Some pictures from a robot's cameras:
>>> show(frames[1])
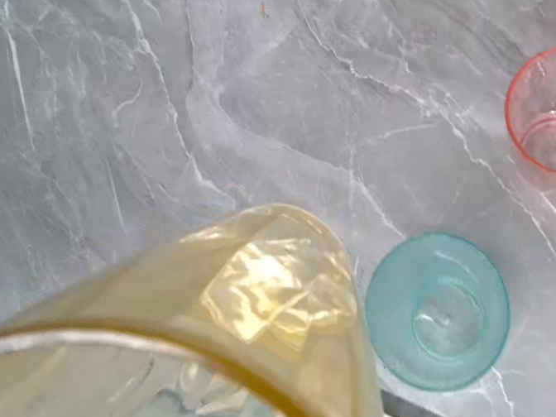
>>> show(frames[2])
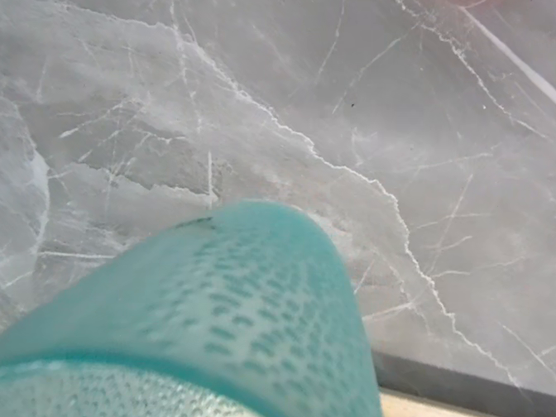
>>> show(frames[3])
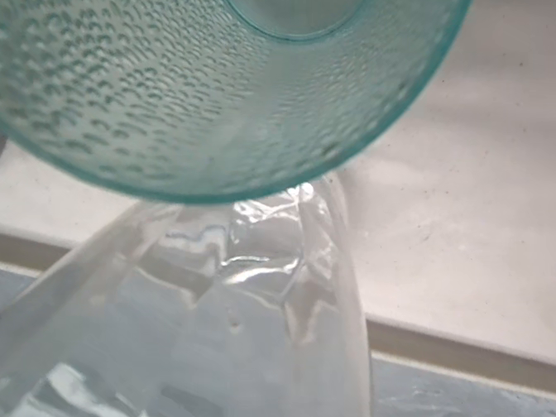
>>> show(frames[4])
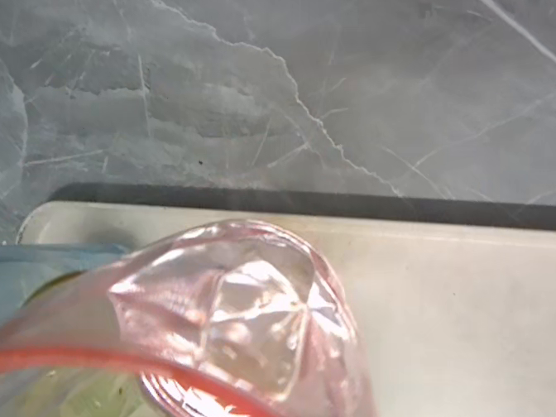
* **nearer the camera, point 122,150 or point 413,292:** Point 413,292
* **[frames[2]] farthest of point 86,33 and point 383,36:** Point 86,33
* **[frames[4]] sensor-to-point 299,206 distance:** 0.337 metres
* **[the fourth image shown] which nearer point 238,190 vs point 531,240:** Point 531,240
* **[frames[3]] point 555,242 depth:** 0.191 metres
